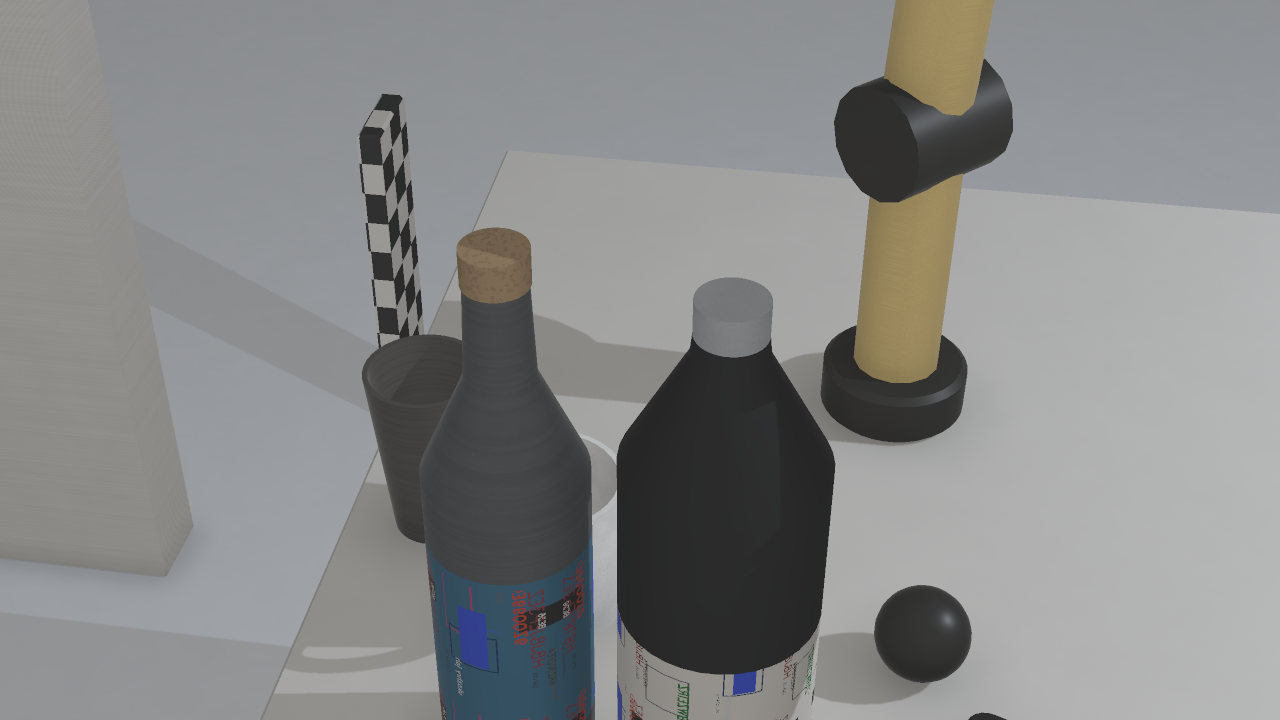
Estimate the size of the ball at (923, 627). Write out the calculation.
Physical size ~ 4.9 cm
Edge pixels: (923, 585), (923, 682)
Size in the image = 682 - 585 = 97 px
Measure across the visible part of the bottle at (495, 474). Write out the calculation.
Physical size ~ 7.4 cm
Edge pixels: (419, 476), (590, 473)
Size in the image = sqrt((590 - 419)**2 + (476 - 473)**2) = 171 px
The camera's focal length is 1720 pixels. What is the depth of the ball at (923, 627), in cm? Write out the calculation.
Depth = focal length * physical size / size in the image = 1720 * 4.9 / 97 = 86.9 cm
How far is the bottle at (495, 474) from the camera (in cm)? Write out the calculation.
Depth = focal length * physical size / size in the image = 1720 * 7.4 / 171 = 74.4 cm
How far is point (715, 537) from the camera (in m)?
0.657
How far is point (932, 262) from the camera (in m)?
1.008
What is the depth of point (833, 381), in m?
1.066
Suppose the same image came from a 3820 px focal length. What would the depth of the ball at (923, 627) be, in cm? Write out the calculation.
Depth = focal length * physical size / size in the image = 3820 * 4.9 / 97 = 193.0 cm
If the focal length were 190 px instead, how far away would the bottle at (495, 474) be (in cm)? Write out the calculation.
Depth = focal length * physical size / size in the image = 190 * 7.4 / 171 = 8.2 cm
